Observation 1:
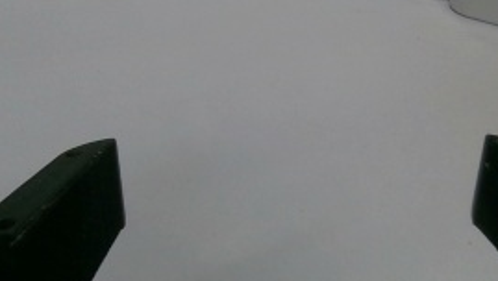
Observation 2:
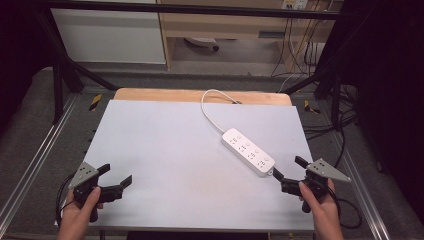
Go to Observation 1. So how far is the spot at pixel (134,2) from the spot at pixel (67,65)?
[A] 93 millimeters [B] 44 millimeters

[A] 93 millimeters

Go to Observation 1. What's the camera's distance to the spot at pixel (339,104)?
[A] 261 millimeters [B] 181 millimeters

[A] 261 millimeters

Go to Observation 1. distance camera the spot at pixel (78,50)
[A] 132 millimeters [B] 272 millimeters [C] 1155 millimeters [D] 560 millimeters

[B] 272 millimeters

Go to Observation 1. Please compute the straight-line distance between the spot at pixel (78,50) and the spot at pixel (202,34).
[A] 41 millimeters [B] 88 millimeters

[B] 88 millimeters

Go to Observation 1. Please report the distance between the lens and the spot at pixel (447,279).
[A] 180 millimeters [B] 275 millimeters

[A] 180 millimeters

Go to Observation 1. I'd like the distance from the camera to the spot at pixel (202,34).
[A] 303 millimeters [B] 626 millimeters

[A] 303 millimeters

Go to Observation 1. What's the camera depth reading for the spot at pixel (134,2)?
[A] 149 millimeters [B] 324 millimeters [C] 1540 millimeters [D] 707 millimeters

[B] 324 millimeters

